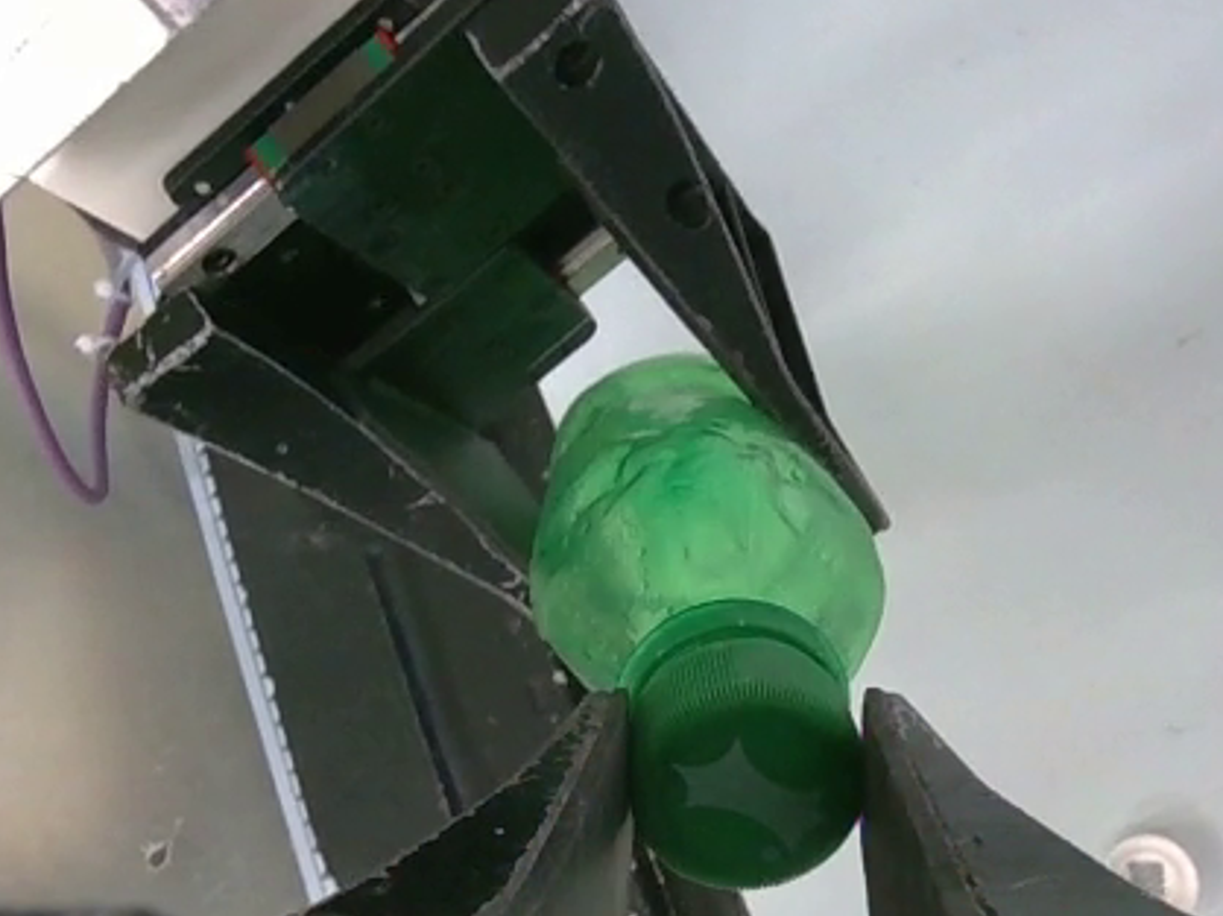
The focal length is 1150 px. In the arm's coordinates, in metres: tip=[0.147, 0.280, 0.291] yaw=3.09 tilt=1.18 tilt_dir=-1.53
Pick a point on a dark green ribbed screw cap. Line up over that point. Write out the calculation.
Dark green ribbed screw cap: pixel (744, 774)
Going straight down, the gripper lands at: (746, 719)
Error right in the image ≈ 0.003 m
Error up in the image ≈ -0.009 m
Image right, in the arm's axes = (cos(yaw), sin(yaw)) = (cos(3.09), sin(3.09)) = (-0.999, 0.052)
Image up, in the arm's axes = (-sin(yaw), cos(yaw)) = (-0.052, -0.999)
Move = error right · image right + error up · image up = 0.003 · (-0.999, 0.052) + (-0.009) · (-0.052, -0.999) = (-0.003, 0.009) m
Goal = tip + move = (0.147, 0.280) + (-0.003, 0.009) = (0.144, 0.289) m
Length of the move = √((-0.003)² + 0.009²) = 0.009 m
Lined up already (within 0.02 m)? 0.009 < 0.02, so yes
